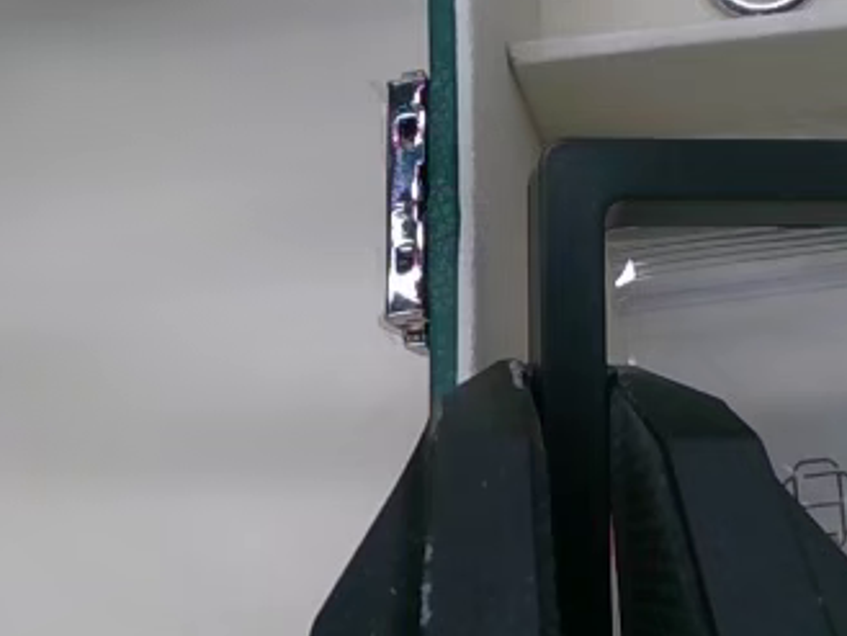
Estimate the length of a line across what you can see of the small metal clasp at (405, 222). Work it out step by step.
Physical size ≈ 3.4 cm
Opposite edges: (405, 343), (407, 75)
Size in pixels = √((407 - 405)² + (343 - 75)²) = 268 px
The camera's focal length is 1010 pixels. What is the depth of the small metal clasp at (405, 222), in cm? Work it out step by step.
Distance = focal length × physical size / size in pixels = 1010 × 3.4 / 268 = 12.8 cm
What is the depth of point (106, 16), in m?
0.214
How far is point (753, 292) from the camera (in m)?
0.112
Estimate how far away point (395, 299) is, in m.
0.123
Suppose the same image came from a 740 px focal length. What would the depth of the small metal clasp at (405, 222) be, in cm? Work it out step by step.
Distance = focal length × physical size / size in pixels = 740 × 3.4 / 268 = 9.4 cm
